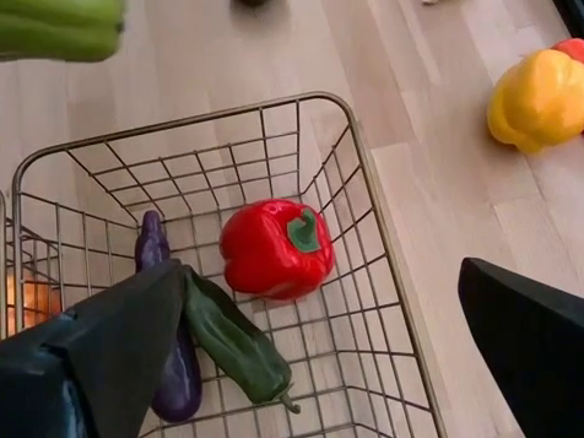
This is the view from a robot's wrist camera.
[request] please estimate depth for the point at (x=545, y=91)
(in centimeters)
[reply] 32.6 centimetres
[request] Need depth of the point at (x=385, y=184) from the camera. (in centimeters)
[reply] 37.2 centimetres
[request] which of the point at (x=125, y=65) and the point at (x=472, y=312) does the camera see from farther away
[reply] The point at (x=125, y=65)
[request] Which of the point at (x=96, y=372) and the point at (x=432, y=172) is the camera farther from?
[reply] The point at (x=432, y=172)
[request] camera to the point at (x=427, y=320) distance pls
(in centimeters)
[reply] 33.6 centimetres
